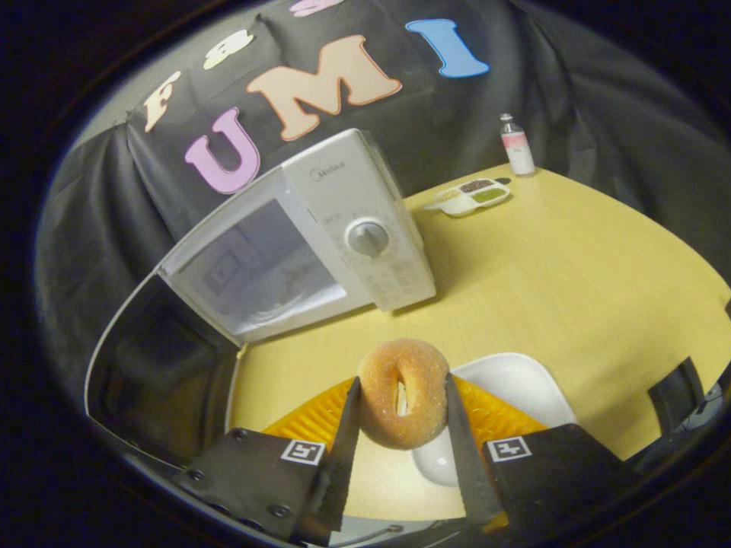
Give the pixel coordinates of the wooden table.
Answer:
(582, 289)

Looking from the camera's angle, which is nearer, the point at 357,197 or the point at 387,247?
the point at 357,197

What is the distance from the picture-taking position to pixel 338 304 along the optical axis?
14.95 inches

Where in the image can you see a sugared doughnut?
(402, 392)

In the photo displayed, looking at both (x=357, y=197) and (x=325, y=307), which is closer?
(x=357, y=197)

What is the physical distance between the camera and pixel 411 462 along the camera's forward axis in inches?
6.33

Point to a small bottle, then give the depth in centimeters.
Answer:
(516,144), 41.3 centimeters

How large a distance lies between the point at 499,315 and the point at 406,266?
0.423 ft

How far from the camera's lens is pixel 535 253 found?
0.938 feet

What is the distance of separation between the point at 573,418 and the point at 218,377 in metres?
0.555

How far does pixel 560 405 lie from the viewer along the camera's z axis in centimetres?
12.7

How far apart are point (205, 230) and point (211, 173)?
54.1cm

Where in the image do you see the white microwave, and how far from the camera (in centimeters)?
[362,198], 23.4 centimeters

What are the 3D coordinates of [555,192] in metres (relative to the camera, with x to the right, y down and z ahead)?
(0.391, -0.202, 0.372)

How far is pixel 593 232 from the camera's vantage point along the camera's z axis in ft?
0.810

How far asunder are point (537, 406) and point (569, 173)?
881 mm

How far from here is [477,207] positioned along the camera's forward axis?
0.445 metres

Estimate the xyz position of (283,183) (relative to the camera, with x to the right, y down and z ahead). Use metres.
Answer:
(-0.098, -0.118, 0.254)

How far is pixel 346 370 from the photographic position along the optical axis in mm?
301

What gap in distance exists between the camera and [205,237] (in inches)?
11.56

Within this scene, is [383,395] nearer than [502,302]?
Yes

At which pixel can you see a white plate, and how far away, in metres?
(521, 384), 0.168 metres
